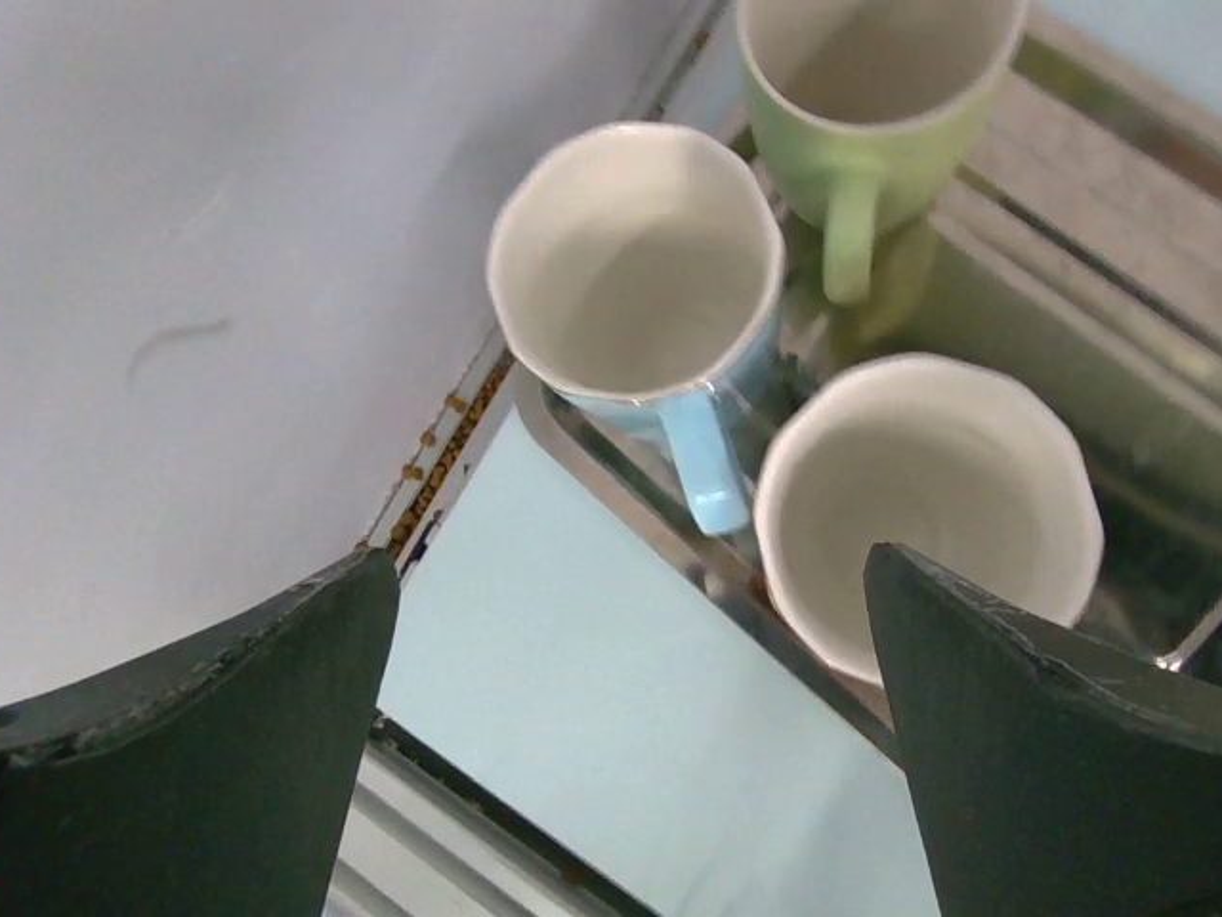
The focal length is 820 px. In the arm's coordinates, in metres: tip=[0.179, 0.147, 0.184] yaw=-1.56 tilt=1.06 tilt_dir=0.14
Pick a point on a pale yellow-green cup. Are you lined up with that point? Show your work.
Pale yellow-green cup: at (875, 71)
Going straight down, the gripper lands at: (727, 585)
Error right in the image: about 0.062 m
Error up in the image: about 0.184 m
Image right, in the arm's axes = (cos(yaw), sin(yaw)) = (cos(-1.56), sin(-1.56)) = (0.011, -1.000)
Image up, in the arm's axes = (-sin(yaw), cos(yaw)) = (1.000, 0.011)
Move = error right * image right + error up * image up = 0.062 * (0.011, -1.000) + 0.184 * (1.000, 0.011) = (0.185, -0.060) m
Target = tip + move = (0.179, 0.147) + (0.185, -0.060) = (0.364, 0.087) m
Length of the move = sqrt(0.185^2 + (-0.060)^2) = 0.194 m
Lined up (within 0.02 m)? 0.194 >= 0.02, so no
